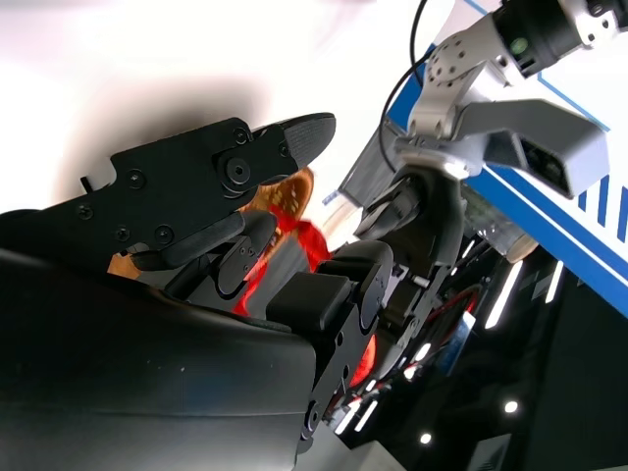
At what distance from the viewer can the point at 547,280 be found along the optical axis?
384.0 cm

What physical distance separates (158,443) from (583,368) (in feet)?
11.529

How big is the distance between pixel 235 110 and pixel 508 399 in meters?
3.488

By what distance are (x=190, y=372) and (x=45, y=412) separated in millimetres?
25

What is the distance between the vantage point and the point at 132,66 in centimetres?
22.3

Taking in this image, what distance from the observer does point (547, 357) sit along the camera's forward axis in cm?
313.0

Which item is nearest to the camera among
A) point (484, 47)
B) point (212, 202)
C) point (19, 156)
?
point (212, 202)

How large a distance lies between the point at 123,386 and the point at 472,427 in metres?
3.669

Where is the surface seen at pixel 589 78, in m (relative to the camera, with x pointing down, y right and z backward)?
(-0.371, 0.629, -0.883)

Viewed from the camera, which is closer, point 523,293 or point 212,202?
point 212,202

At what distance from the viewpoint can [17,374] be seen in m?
0.066

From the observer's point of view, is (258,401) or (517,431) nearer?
(258,401)

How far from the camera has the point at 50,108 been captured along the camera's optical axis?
0.664 ft

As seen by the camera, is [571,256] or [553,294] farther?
[553,294]

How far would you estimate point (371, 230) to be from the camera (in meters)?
0.322

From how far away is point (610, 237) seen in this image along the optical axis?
1.005 meters

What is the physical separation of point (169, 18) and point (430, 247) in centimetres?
24.5

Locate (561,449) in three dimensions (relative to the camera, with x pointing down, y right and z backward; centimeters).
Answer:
(137.5, 159.2, -248.4)

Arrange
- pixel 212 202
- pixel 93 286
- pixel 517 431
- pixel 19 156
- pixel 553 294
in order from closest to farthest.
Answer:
1. pixel 93 286
2. pixel 212 202
3. pixel 19 156
4. pixel 517 431
5. pixel 553 294

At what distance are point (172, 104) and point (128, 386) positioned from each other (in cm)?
24.4

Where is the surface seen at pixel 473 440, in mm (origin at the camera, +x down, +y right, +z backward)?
(1599, 1241, -3036)

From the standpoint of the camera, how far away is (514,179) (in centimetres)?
112.5

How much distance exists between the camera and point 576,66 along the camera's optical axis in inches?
34.84
